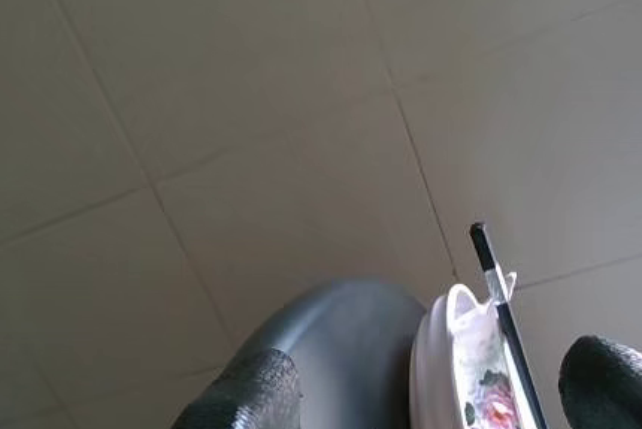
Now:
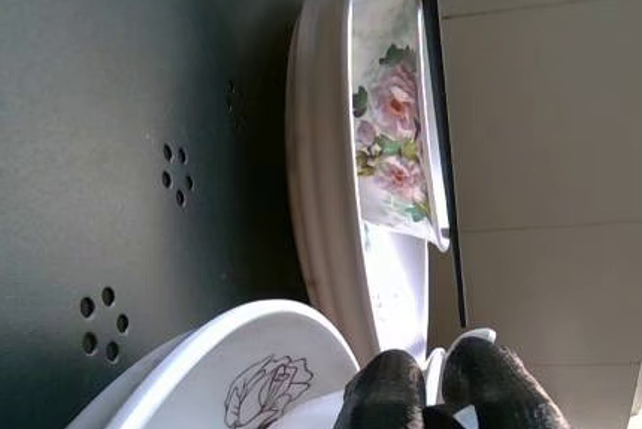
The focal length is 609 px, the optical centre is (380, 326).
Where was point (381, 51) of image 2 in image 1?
[479, 375]
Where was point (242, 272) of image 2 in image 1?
out of view
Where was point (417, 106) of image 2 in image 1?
[516, 416]
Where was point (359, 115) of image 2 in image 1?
[469, 424]
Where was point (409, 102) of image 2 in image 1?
[509, 413]
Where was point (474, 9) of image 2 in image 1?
[539, 283]
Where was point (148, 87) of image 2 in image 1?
out of view
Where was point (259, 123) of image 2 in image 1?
out of view
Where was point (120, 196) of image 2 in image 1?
out of view
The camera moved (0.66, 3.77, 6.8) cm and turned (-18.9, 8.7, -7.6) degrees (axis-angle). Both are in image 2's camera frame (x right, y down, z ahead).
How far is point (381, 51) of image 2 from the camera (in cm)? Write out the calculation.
Same point in image 1: (479, 375)
Lens distortion: small
Corrected for the turn = (479, 375) rotated by (18.9, -8.7, 7.6) degrees = (393, 178)
Shift in y = 178 - 51 = 127 px
Pixels from centre = 178 - 326 = -148 px
Depth = (focal length * move down - pixels from centre * move ahead) / shift = (609 * 3.77 - (-148) * 6.8) / 127 = (2295.93 - (-1006.4)) / 127 = 3302.33 / 127 = 26.0 cm
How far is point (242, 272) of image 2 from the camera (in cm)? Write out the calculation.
Same point in image 1: out of view, so can't triangulate
Depth ~ 21.0 cm
